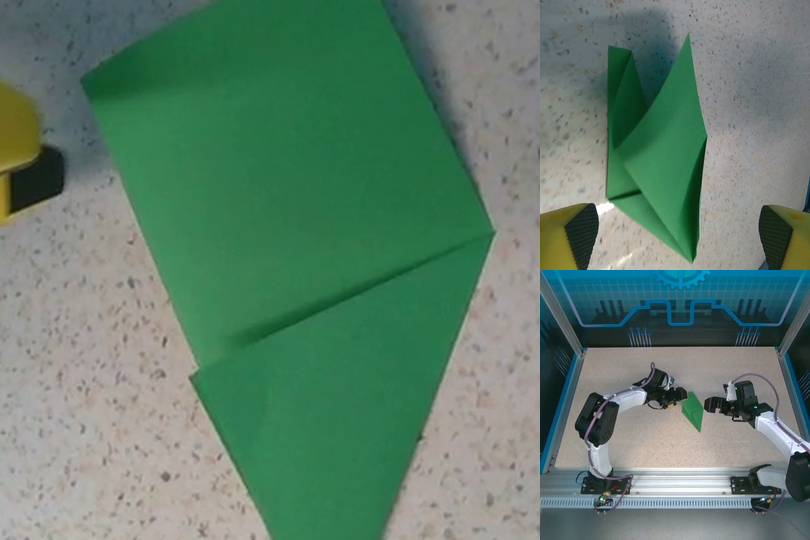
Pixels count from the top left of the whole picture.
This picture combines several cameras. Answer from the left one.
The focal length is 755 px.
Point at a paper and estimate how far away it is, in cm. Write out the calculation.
Pixel: (296, 240)
Edge pixels: (198, 364), (491, 224)
Span in pixels = √((491 − 198)² + (364 − 224)²) = 325 px
True span ≈ 9.8 cm
Distance from the camera = focal length × true span / span in pixels = 755 × 9.8 / 325 = 22.8 cm
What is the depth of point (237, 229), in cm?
23.4
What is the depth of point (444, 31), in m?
0.234
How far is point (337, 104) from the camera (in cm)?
23.2
